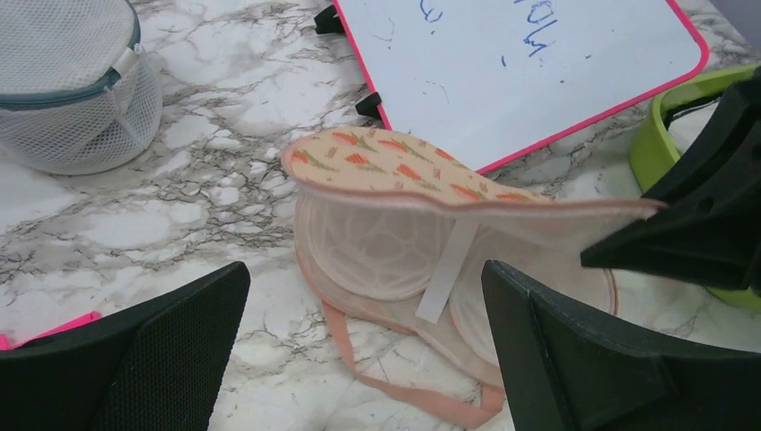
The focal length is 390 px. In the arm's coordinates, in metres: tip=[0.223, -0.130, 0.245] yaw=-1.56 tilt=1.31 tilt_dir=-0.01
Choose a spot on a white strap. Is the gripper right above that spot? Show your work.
White strap: pixel (440, 287)
Going straight down, the gripper lands at: (349, 347)
Offset right in the image: about 0.079 m
Offset up in the image: about 0.047 m
Image right, in the arm's axes = (cos(yaw), sin(yaw)) = (cos(-1.56), sin(-1.56)) = (0.011, -1.000)
Image up, in the arm's axes = (-sin(yaw), cos(yaw)) = (1.000, 0.011)
Move = offset right * image right + offset up * image up = 0.079 * (0.011, -1.000) + 0.047 * (1.000, 0.011) = (0.048, -0.078) m
Goal = tip + move = (0.223, -0.130) + (0.048, -0.078) = (0.271, -0.208) m
Distance to move = sqrt(0.048^2 + (-0.078)^2) = 0.092 m
Lined up (within 0.02 m)? 0.092 >= 0.02, so no
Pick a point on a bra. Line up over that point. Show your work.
Bra: pixel (407, 253)
Going straight down, the gripper lands at: (349, 347)
Offset right in the image: about 0.049 m
Offset up in the image: about 0.075 m
Image right, in the arm's axes = (cos(yaw), sin(yaw)) = (cos(-1.56), sin(-1.56)) = (0.011, -1.000)
Image up, in the arm's axes = (-sin(yaw), cos(yaw)) = (1.000, 0.011)
Move = offset right * image right + offset up * image up = 0.049 * (0.011, -1.000) + 0.075 * (1.000, 0.011) = (0.076, -0.048) m
Goal = tip + move = (0.223, -0.130) + (0.076, -0.048) = (0.299, -0.178) m
Distance to move = sqrt(0.076^2 + (-0.048)^2) = 0.090 m
Already lined up (within 0.02 m)? 0.090 >= 0.02, so no
